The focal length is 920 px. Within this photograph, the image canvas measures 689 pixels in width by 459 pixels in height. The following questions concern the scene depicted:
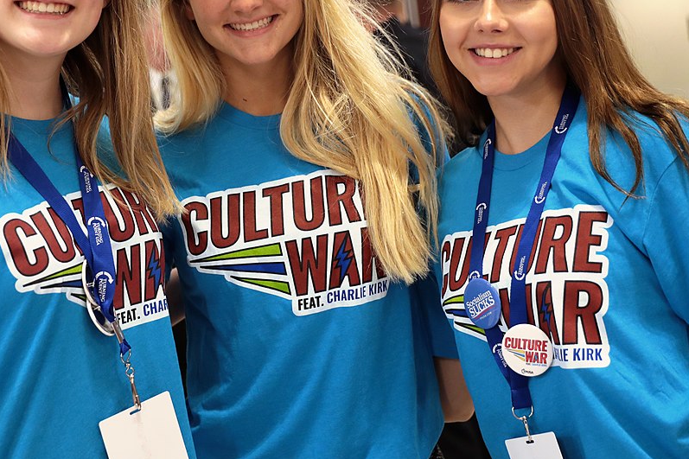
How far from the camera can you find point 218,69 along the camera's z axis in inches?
66.8

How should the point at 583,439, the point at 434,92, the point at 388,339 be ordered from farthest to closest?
the point at 434,92
the point at 388,339
the point at 583,439

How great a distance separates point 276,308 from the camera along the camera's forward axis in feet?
4.99

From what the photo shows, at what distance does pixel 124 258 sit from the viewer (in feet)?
4.58

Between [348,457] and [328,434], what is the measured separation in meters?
0.05

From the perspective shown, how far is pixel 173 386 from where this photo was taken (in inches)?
56.3

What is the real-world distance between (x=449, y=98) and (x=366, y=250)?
33cm

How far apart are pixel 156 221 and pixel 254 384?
1.03 feet

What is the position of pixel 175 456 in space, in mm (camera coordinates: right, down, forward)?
(-253, 340, 1403)

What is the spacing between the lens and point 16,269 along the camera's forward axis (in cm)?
125

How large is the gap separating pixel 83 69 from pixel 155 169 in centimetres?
23

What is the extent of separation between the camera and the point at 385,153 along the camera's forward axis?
161 cm

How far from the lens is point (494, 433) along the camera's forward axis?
57.4 inches

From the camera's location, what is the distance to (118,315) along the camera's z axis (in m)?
1.36

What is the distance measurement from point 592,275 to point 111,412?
0.72m

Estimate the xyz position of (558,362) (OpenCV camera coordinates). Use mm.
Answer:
(309, 191, 1352)

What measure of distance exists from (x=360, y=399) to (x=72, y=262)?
1.71ft

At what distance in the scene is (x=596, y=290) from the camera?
1.32 metres

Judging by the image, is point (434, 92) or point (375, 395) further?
point (434, 92)

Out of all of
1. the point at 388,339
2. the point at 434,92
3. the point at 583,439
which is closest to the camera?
the point at 583,439

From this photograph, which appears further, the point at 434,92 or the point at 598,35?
the point at 434,92

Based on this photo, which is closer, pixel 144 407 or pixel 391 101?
pixel 144 407

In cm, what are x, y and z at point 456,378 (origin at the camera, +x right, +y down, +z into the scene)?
(20, 27, 171)
